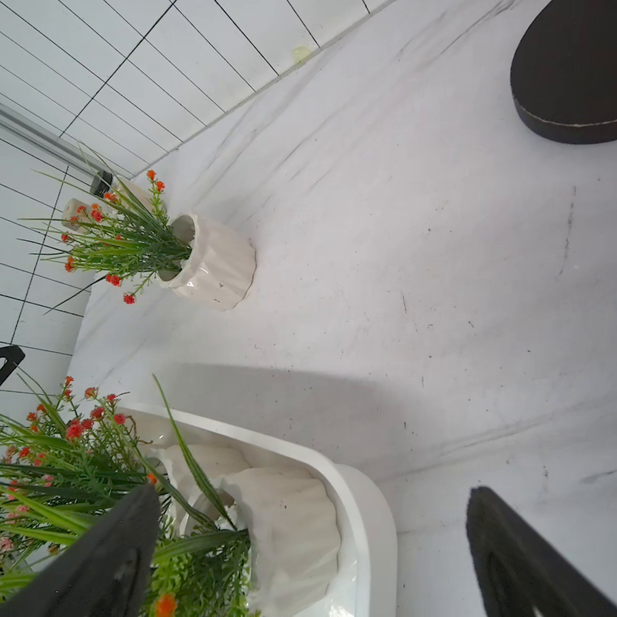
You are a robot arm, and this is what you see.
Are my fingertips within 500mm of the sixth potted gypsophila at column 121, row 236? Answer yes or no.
Yes.
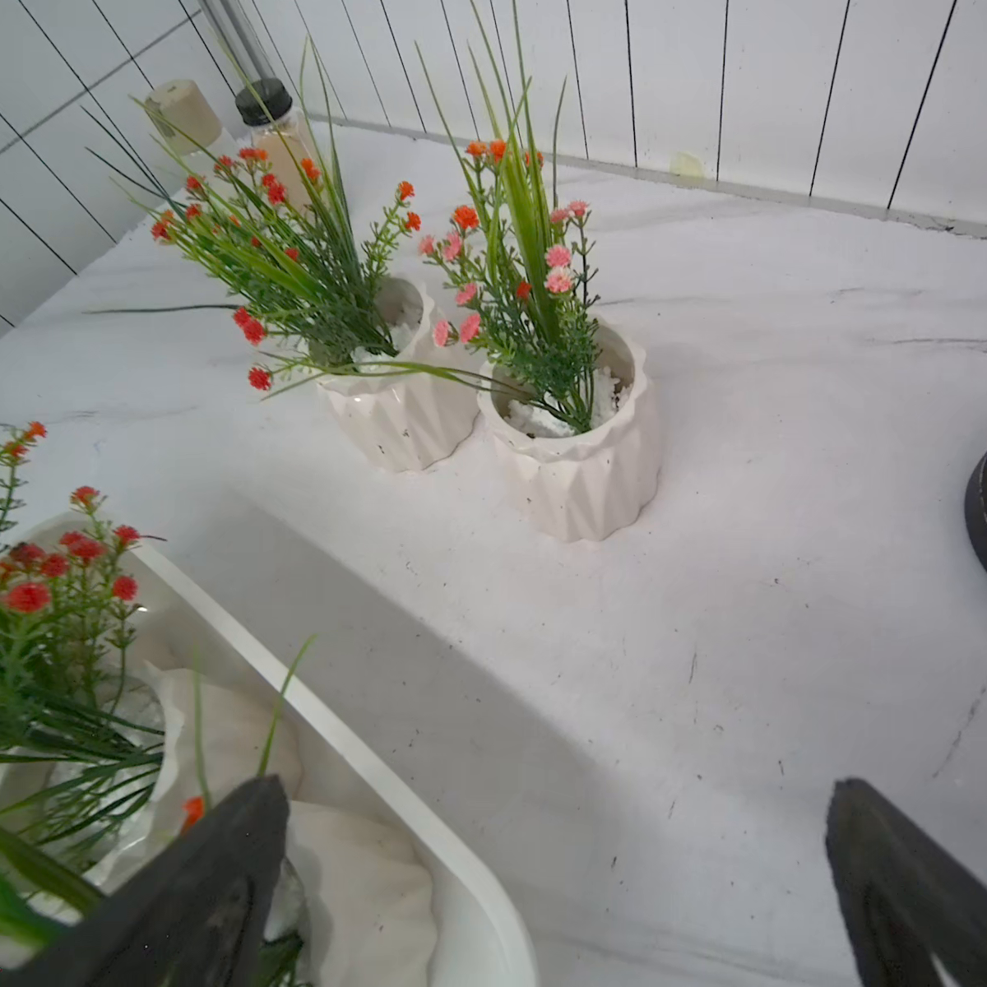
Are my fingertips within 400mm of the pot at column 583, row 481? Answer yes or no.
Yes.
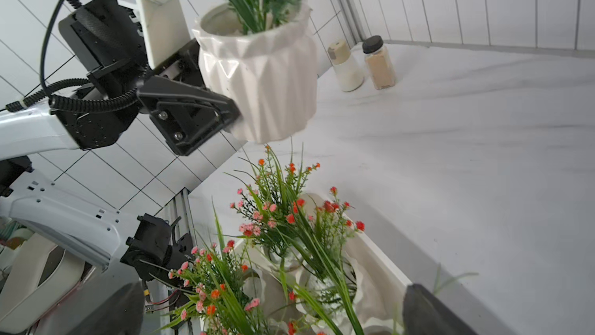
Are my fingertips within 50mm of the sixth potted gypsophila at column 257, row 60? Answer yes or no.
No.
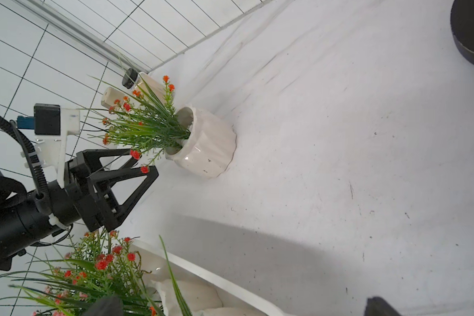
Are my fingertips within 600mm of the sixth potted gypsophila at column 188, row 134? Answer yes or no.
Yes.
